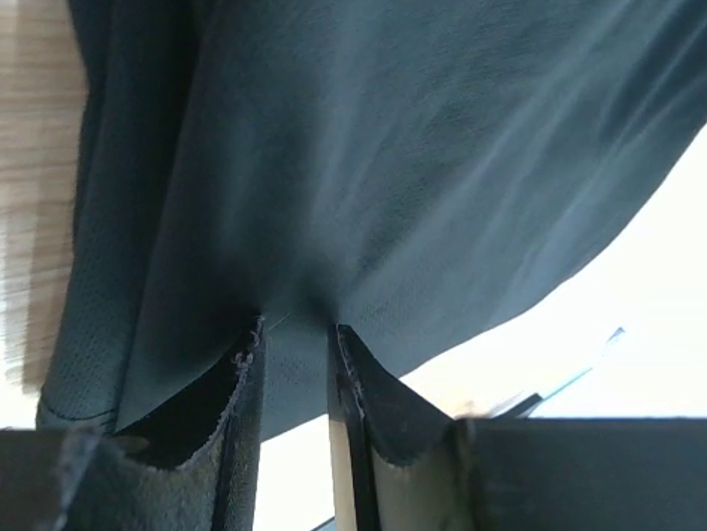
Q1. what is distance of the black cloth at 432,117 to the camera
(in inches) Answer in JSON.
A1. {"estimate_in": 5.7}

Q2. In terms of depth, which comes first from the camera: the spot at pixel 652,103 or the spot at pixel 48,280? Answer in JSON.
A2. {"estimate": "spot at pixel 48,280"}

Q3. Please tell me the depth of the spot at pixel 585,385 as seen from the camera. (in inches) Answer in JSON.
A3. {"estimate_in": 34.0}

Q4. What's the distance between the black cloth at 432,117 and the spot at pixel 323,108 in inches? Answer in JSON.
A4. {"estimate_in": 1.5}

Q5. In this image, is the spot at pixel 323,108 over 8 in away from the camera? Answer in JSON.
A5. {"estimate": false}

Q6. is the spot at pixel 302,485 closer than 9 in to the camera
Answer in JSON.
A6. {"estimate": false}

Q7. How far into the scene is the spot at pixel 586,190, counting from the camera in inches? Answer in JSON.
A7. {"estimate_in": 9.1}

